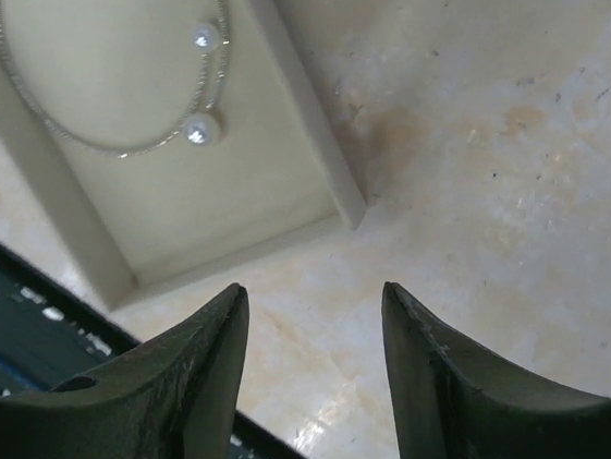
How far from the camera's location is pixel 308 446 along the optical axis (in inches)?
10.45

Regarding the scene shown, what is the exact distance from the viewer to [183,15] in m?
0.195

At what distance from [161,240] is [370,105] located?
12.4 cm

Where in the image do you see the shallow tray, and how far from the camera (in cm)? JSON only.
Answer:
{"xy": [295, 83], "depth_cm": 18.4}

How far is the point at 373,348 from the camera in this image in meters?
0.229

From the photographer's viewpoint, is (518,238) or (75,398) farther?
(518,238)

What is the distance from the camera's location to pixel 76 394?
0.067 metres

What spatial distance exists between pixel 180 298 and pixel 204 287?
0.018 meters

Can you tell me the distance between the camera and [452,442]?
0.071 m

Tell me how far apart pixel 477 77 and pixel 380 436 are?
184 millimetres

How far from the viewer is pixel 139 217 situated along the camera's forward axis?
238mm

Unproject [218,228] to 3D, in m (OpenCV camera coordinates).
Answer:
(-0.042, -0.001, 0.228)

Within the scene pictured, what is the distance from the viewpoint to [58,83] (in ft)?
0.732

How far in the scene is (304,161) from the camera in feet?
0.671

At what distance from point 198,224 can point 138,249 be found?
39 mm

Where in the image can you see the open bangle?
[200, 131]

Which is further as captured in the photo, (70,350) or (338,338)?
(70,350)

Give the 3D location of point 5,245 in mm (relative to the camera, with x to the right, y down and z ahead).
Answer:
(-168, 9, 270)
